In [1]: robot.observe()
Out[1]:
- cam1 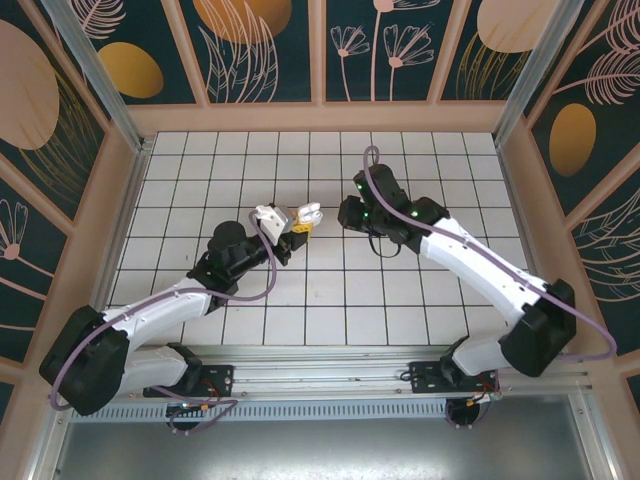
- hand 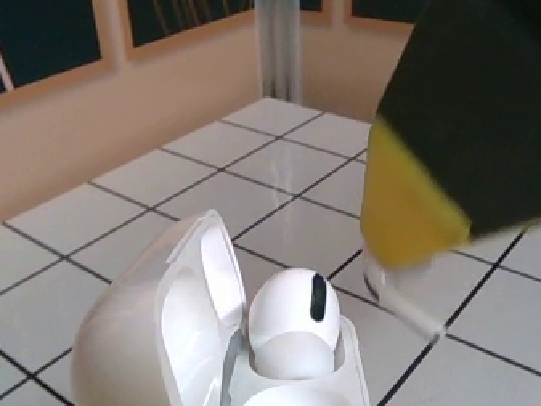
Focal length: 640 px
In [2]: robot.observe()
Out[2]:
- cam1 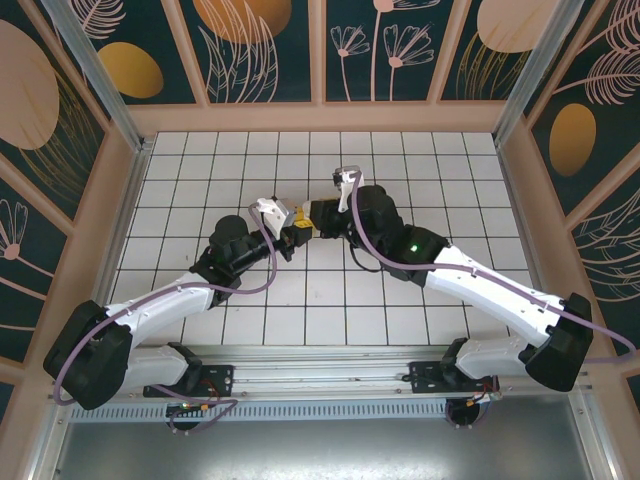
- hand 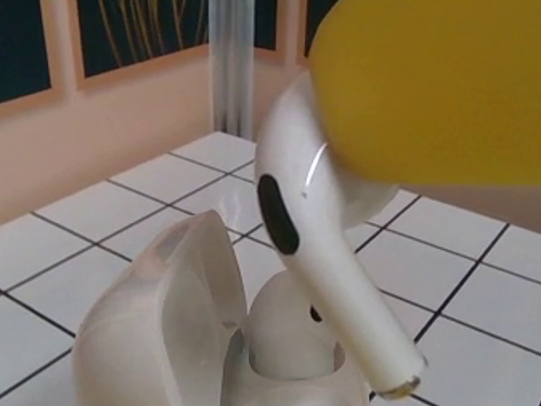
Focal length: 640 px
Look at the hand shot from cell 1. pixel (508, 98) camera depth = 12.4 cm
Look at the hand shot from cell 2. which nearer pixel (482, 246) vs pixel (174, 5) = pixel (482, 246)
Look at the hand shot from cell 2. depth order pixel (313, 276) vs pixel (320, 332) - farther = pixel (320, 332)
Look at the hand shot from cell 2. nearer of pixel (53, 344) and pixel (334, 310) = pixel (334, 310)
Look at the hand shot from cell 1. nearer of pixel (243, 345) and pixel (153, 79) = pixel (243, 345)
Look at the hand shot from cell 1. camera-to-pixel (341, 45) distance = 82.3 cm
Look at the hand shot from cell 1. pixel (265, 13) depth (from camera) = 83.8 cm
